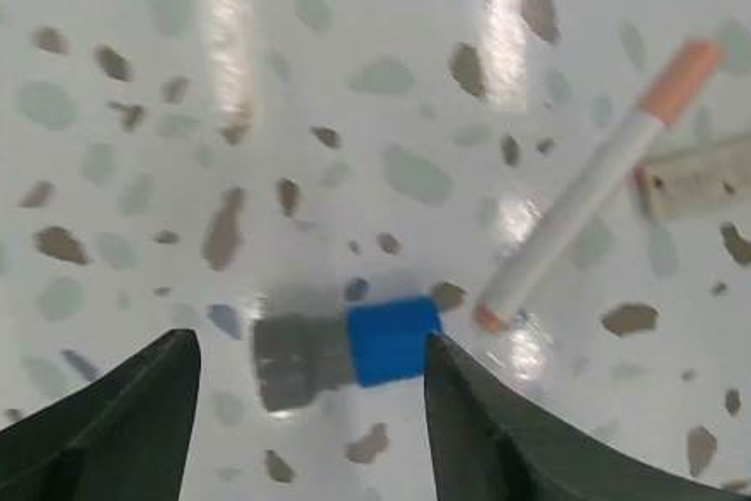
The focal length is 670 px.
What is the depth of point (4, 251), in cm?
24.1
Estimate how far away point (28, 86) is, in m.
0.230
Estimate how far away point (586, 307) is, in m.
0.245
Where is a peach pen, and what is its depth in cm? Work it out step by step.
Position in the image: (697, 62)
Endpoints: (481, 326), (710, 43)
Size in the image = sqrt((710 - 481)**2 + (326 - 43)**2) = 364 px
Physical size ~ 12.3 cm
Depth = focal length * physical size / size in the image = 670 * 12.3 / 364 = 22.6 cm
